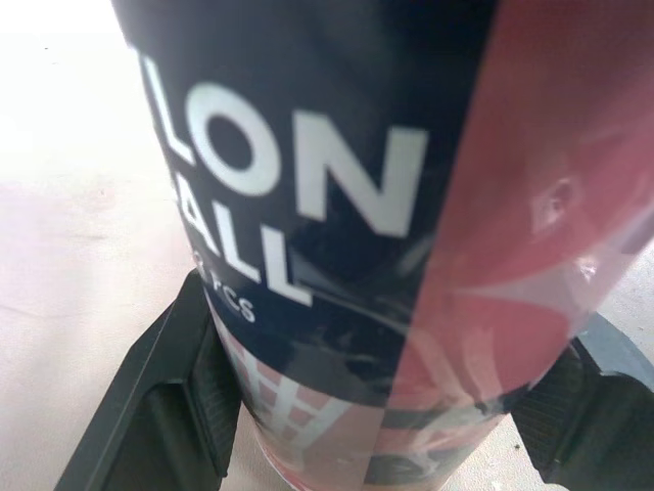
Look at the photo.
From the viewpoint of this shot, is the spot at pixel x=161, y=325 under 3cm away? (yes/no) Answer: no
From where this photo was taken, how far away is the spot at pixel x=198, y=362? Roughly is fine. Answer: roughly 6cm
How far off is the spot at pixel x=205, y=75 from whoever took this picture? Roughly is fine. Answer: roughly 4cm
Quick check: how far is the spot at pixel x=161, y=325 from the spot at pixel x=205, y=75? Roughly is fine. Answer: roughly 4cm
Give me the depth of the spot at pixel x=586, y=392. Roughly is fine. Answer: roughly 6cm
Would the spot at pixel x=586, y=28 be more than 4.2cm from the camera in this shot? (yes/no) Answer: no
